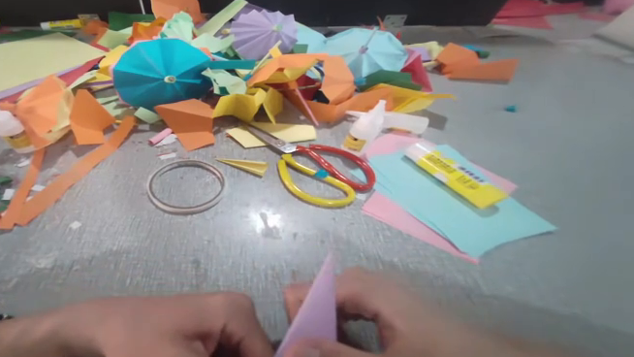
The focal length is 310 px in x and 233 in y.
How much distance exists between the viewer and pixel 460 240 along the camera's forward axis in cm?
36.6

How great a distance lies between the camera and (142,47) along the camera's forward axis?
12.89 inches

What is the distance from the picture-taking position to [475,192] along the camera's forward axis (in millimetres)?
391

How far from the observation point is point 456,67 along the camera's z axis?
0.608 m

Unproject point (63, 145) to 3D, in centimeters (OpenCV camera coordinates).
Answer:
(-31.7, -4.9, 32.6)

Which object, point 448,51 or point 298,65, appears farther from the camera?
point 448,51

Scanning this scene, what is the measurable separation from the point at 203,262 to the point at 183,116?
9.07 inches

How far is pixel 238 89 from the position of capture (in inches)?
15.79

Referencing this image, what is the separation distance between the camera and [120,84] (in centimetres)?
33.2

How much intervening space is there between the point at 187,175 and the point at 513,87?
1.867ft

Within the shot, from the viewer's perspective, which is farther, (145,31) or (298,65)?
(145,31)

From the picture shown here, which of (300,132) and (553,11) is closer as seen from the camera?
(300,132)

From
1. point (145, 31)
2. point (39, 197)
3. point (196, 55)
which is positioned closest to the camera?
point (39, 197)

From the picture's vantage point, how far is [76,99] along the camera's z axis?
298mm

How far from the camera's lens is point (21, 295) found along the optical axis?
0.225m

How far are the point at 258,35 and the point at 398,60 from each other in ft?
0.759

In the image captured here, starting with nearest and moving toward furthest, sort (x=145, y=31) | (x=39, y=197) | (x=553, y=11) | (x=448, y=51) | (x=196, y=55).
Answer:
(x=39, y=197), (x=196, y=55), (x=145, y=31), (x=448, y=51), (x=553, y=11)

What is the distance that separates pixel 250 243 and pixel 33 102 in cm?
31.5

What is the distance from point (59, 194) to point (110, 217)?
7.5 cm

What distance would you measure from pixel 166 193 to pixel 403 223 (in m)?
0.245

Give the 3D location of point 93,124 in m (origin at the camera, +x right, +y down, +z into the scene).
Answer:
(-0.271, -0.085, 0.324)

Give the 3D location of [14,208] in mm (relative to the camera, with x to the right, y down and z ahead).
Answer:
(-307, 49, 262)

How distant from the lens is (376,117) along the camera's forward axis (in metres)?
0.363
